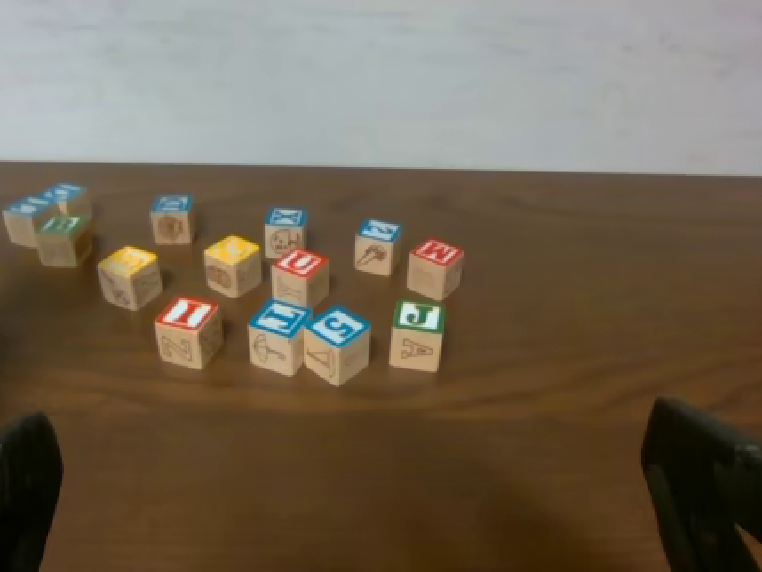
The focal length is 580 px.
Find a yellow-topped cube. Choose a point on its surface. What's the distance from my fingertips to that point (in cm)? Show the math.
Where the fingertips would meet: pixel (338, 461), depth ≈ 9.5 cm
Yellow-topped cube: pixel (231, 258), depth ≈ 40.0 cm
Forward = object depth − fingertip depth = 40.0 − 9.5 = 30.5 cm
Right of the fingertips ≈ -7.4 cm
Down from the fingertips ≈ -2.9 cm
Straight-line distance = √(forward² + right² + down²) = √(30.5² + (-7.4)² + (-2.9)²) = 31.5 cm
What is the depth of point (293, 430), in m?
0.309
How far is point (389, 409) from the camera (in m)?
0.323
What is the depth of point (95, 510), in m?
0.266
